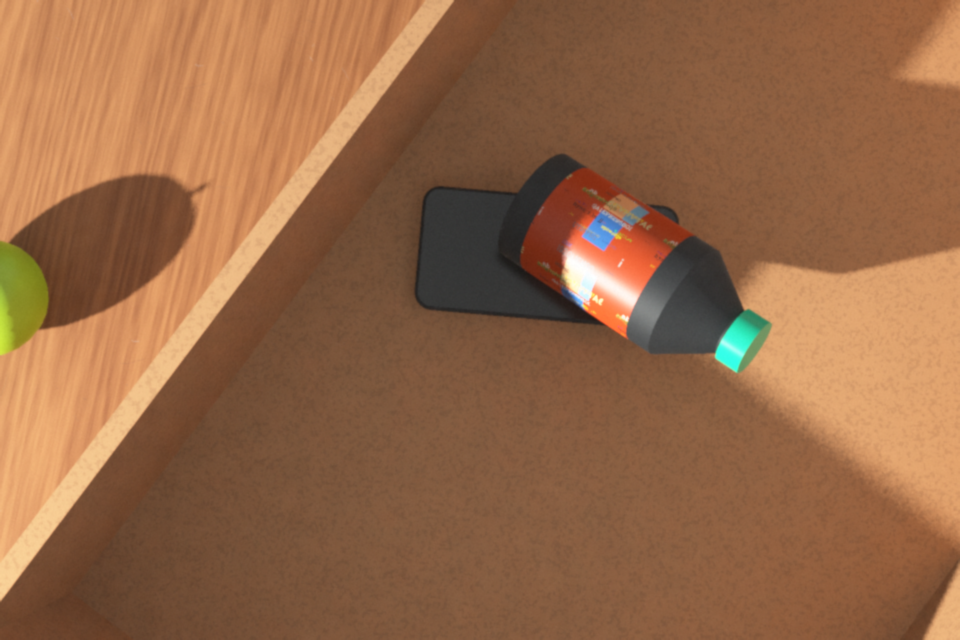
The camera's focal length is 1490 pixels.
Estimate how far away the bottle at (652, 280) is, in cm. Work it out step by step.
Real size ≈ 14.4 cm
Endpoints: (519, 192), (758, 351)
Apparent size = √((758 - 519)² + (351 - 192)²) = 287 px
Distance = focal length · real size / apparent size = 1490 · 14.4 / 287 = 74.8 cm
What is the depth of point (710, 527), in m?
0.82
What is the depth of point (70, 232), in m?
0.83
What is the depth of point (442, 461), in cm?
82.3
